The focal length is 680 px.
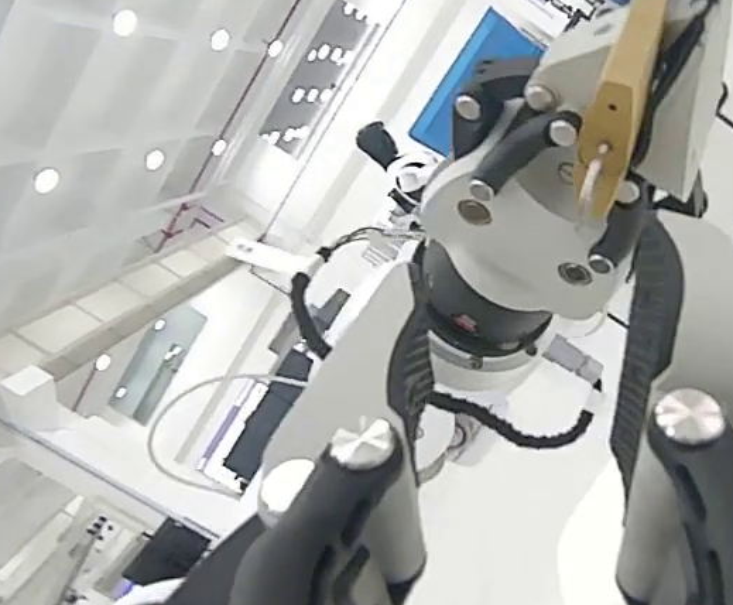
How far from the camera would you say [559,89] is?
16.3 centimetres

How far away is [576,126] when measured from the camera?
15.9 cm

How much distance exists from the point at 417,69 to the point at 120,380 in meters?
3.43

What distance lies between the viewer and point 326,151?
5622 millimetres

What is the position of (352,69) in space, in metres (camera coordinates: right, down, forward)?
(-0.116, -1.986, 5.599)

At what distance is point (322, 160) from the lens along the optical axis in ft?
18.46

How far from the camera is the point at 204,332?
5525 mm

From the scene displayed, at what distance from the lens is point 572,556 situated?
21.24 inches

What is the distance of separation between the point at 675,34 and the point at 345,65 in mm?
5823

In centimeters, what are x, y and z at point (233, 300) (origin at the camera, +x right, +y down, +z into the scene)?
(-101.6, -7.3, 550.4)

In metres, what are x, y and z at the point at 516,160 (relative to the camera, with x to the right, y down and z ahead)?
(0.041, -0.040, 0.179)

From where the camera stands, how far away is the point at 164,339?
218.44 inches

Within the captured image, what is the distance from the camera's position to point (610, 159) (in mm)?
137

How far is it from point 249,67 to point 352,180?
1.23 meters

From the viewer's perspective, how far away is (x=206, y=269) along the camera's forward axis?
5.60 meters

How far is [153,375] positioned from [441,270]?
5585 mm
